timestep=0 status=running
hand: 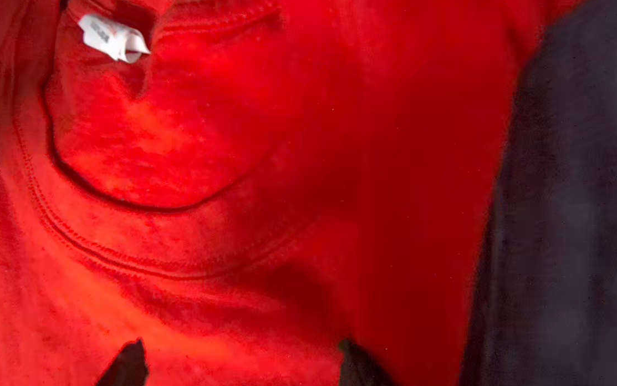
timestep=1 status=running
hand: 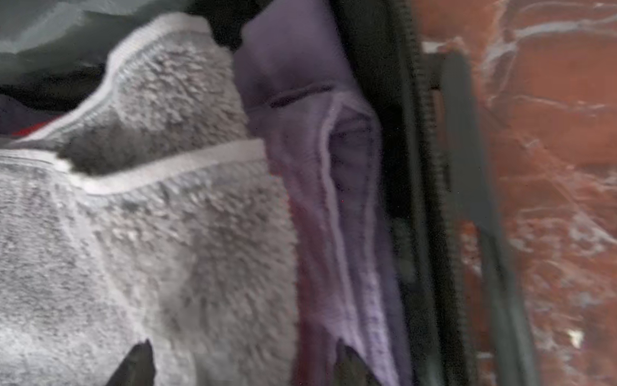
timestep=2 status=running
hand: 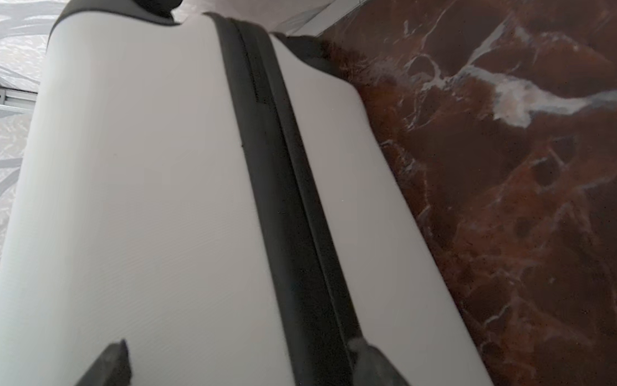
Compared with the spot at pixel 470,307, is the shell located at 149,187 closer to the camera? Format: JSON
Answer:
{"estimate": true}
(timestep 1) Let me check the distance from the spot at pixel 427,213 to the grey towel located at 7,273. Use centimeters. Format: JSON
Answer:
{"estimate_cm": 18.3}
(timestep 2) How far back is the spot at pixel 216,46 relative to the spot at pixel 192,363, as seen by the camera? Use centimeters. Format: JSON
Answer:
{"estimate_cm": 7.2}
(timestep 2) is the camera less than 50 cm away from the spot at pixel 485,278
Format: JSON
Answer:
{"estimate": true}
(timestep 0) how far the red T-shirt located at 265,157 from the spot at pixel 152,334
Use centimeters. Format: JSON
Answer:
{"estimate_cm": 6.6}
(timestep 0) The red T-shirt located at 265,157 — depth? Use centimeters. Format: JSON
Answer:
{"estimate_cm": 10.2}
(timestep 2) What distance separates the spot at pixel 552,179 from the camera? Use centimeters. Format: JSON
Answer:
{"estimate_cm": 19.0}
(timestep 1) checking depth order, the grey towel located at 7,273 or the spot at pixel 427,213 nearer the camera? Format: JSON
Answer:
{"estimate": "spot at pixel 427,213"}
